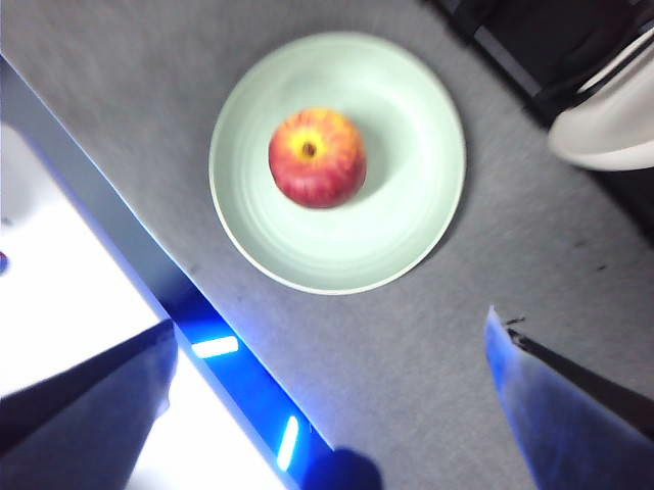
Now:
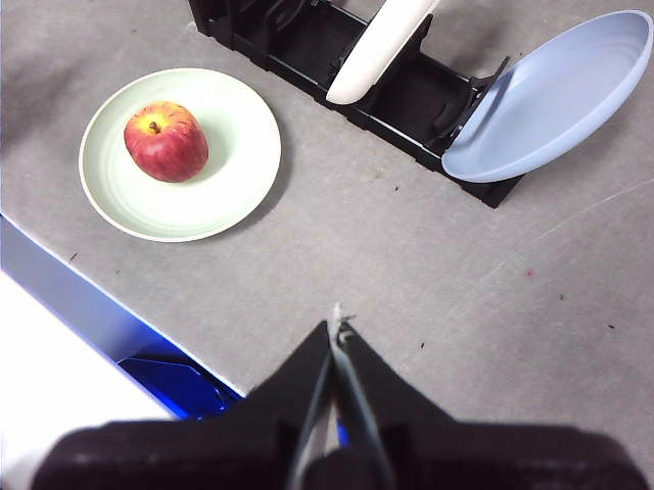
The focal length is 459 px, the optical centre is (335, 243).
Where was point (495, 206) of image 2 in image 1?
out of view
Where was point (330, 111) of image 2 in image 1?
[538, 132]
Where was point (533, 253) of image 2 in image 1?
out of view
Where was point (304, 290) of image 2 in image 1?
[446, 374]
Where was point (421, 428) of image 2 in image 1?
on the gripper
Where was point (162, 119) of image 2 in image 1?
[321, 142]
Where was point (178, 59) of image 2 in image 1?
[346, 14]
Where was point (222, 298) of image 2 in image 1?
[348, 359]
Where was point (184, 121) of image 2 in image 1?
[347, 151]
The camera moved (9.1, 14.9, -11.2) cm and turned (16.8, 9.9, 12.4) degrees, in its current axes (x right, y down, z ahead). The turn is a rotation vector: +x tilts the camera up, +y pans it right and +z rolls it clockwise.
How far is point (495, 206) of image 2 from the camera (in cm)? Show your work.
Match in image 1: out of view, so can't triangulate
Depth by eye ≈ 48.8 cm
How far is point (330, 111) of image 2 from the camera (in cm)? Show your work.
Match in image 1: (538, 132)
Lens distortion: small
Corrected for the turn = (538, 132) rotated by (-16.8, -9.9, -12.4) degrees = (432, 241)
Parallax in y = 241 - 111 = 130 px
Pixels from centre = 241 - 243 = -2 px
Depth = (focal length × move down - pixels from centre × move ahead) / parallax = (459 × 14.9 - (-2) × (-11.2)) / 130 = (6839.1 - 22.4) / 130 = 6816.7 / 130 = 52.4 cm
